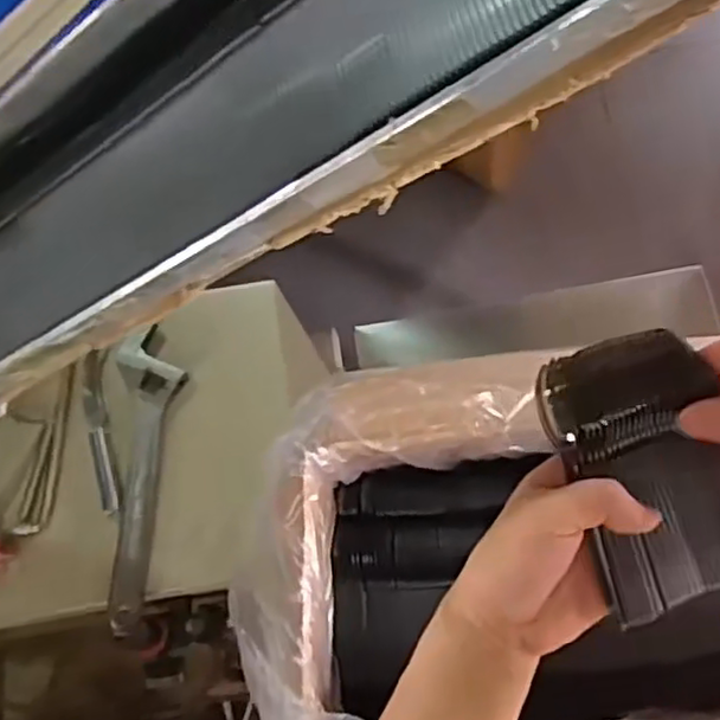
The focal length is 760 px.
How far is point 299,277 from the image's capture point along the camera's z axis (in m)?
1.427

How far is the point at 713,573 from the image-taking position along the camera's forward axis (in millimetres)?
354

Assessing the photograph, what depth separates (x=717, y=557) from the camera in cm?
35.3

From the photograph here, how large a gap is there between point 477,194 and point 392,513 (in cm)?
105.3

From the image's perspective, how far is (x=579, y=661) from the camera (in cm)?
68.8

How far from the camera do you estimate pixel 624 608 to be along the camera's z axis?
0.350 metres

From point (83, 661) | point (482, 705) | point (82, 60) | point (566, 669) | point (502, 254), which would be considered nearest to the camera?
point (482, 705)

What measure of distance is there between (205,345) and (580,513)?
1.835 ft

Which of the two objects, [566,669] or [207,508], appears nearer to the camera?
[566,669]

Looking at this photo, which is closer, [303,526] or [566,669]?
[303,526]

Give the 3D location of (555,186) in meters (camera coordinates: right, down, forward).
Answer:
(0.427, -0.372, 1.575)

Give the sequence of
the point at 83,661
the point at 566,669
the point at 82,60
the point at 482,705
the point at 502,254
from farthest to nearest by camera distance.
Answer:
1. the point at 502,254
2. the point at 83,661
3. the point at 566,669
4. the point at 82,60
5. the point at 482,705

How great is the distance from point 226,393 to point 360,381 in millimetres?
219

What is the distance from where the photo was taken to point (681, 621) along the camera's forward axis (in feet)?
2.170

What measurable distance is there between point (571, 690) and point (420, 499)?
8.74 inches

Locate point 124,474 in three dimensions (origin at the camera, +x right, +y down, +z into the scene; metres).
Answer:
(-0.220, 0.110, 0.794)

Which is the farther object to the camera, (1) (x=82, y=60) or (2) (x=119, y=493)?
(2) (x=119, y=493)

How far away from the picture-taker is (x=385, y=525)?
67.0 cm

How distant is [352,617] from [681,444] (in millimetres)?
372

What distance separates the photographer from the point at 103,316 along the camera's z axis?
0.383 m

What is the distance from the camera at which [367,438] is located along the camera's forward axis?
1.879ft

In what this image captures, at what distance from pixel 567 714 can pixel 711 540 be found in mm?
399

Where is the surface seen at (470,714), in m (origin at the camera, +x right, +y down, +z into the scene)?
(0.053, 0.161, 0.349)
